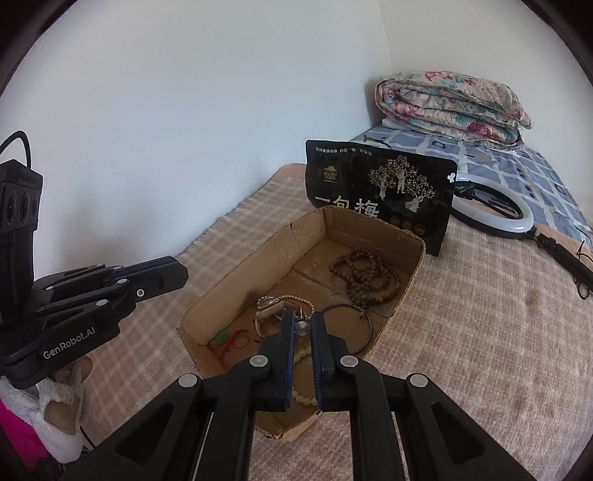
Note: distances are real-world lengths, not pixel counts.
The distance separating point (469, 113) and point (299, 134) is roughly 29.7 inches.
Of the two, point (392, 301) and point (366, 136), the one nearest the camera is point (392, 301).
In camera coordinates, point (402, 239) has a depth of 10.2 inches.
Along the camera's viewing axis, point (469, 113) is 23.9 inches out.
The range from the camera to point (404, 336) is 8.8 inches.
